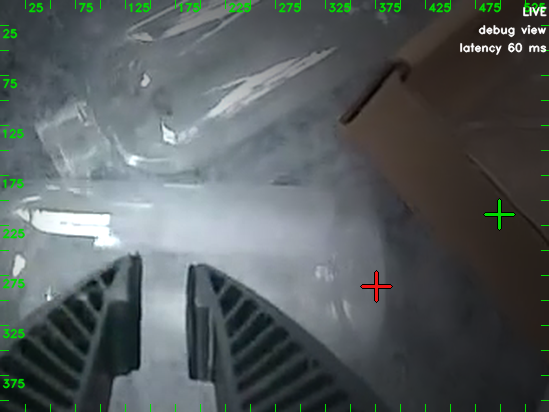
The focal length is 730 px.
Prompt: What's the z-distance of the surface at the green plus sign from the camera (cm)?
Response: 17.6 cm

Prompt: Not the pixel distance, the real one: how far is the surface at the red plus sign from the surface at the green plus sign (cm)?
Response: 4.7 cm

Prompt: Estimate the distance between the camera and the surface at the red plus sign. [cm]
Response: 21.1 cm

